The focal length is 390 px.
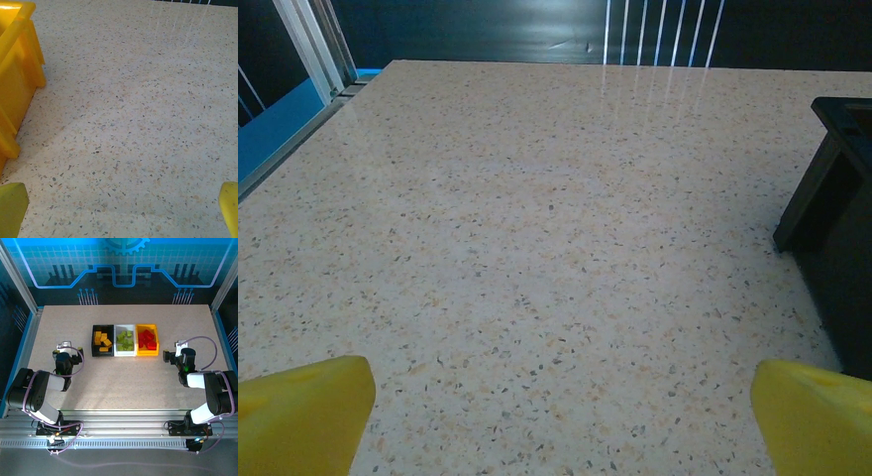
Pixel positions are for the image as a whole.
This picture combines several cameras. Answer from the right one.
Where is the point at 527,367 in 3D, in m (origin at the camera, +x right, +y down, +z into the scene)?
(-0.013, 0.061, 0.180)

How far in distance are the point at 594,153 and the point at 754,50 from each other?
24.4cm

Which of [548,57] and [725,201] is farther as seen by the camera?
[548,57]

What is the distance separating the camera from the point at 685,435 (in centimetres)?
15.7

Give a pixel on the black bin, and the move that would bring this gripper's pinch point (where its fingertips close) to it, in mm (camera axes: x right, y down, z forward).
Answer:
(838, 199), offset (132, -52, 87)

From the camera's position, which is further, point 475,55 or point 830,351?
point 475,55

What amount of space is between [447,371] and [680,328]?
0.377 ft

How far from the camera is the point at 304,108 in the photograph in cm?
44.1

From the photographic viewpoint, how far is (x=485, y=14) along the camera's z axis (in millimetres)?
414

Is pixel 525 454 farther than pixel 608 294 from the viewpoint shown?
No

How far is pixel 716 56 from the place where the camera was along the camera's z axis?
41.2cm

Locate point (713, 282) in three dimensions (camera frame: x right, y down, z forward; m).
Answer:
(0.087, 0.025, 0.212)

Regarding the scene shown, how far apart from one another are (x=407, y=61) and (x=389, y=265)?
33.2 cm

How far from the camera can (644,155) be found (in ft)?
0.986

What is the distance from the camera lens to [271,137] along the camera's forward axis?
15.86 inches

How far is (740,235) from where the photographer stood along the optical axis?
0.776 feet

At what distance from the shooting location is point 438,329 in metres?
0.196

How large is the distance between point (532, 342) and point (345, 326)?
3.87 inches
